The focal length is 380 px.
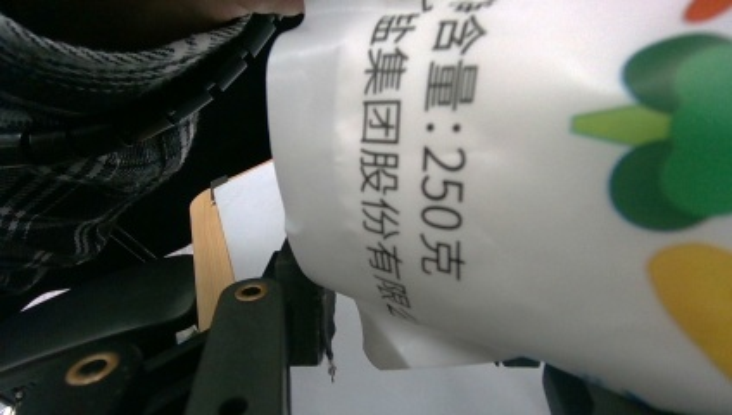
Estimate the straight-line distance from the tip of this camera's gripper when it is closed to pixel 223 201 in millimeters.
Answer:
292

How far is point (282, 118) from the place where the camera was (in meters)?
0.069

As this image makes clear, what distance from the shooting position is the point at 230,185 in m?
0.383

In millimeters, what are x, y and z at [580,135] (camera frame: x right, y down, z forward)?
(25, -8, 44)

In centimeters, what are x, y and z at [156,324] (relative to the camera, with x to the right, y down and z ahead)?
(-17.6, 9.9, 31.4)

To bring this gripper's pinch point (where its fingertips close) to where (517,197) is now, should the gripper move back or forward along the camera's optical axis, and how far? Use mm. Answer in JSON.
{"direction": "back", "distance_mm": 63}

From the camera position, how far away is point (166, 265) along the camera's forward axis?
36.0cm

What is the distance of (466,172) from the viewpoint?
2.05 inches

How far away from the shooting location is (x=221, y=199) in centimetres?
36.7

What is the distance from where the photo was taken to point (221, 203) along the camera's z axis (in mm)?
362

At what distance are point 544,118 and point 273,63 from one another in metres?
0.047

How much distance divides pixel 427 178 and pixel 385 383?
15.4 centimetres

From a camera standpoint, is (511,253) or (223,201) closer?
(511,253)

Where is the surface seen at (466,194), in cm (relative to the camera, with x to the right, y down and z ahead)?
(1.4, -0.2, 5.3)

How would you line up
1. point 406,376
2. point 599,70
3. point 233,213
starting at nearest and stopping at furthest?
point 599,70 < point 406,376 < point 233,213

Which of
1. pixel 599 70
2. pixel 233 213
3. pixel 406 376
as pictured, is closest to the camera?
pixel 599 70

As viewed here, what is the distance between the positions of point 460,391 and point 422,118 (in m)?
0.154

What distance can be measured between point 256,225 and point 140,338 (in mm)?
137

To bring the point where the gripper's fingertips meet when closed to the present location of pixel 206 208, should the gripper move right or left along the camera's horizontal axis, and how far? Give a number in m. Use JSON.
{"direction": "left", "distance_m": 0.165}

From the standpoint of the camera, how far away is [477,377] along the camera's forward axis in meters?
0.171

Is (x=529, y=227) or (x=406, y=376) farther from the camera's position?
(x=406, y=376)

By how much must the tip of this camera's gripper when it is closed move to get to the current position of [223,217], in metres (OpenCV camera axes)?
(-0.139, 0.003, 0.231)

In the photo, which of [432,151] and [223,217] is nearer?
[432,151]

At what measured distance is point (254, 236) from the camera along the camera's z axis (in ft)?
1.004

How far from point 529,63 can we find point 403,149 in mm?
20

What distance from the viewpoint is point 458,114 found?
51mm

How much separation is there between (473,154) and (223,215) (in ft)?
1.078
